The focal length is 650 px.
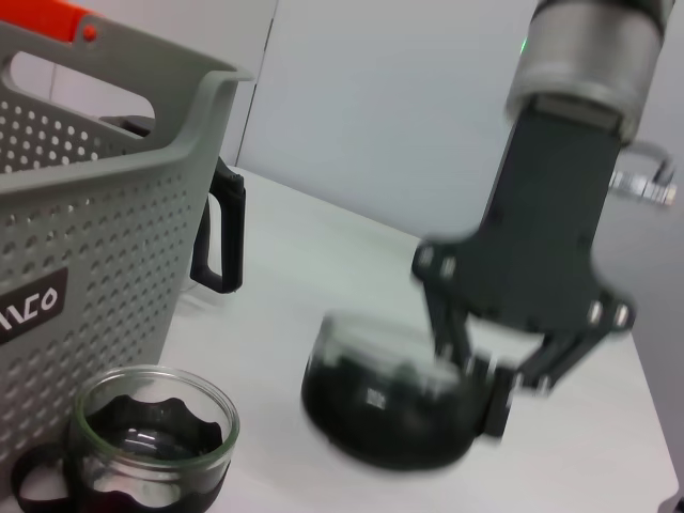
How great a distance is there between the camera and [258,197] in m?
0.832

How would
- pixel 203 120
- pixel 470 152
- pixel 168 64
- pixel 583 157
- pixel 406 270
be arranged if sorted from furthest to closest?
pixel 470 152, pixel 406 270, pixel 168 64, pixel 203 120, pixel 583 157

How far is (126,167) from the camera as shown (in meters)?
0.253

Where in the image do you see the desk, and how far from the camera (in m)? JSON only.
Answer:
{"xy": [322, 251], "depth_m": 0.715}

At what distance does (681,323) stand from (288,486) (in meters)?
0.668

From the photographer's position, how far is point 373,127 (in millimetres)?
881

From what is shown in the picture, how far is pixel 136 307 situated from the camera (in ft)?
1.066

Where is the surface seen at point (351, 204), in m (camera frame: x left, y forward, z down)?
(-0.023, 0.918, -0.080)

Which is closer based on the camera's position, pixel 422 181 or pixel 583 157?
pixel 583 157

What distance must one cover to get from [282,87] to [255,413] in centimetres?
60.7

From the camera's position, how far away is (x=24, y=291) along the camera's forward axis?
0.236m

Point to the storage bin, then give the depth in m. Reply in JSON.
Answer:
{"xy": [97, 204], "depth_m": 0.257}

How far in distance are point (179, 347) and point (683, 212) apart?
647mm

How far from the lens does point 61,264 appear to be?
0.821 ft

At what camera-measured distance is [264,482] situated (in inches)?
13.54

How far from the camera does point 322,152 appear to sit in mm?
911

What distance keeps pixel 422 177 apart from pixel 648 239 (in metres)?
0.291

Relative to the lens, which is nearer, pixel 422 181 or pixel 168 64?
pixel 168 64

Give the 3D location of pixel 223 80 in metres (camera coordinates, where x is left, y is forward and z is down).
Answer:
(0.052, 0.308, -0.085)

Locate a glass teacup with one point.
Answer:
(390,397)
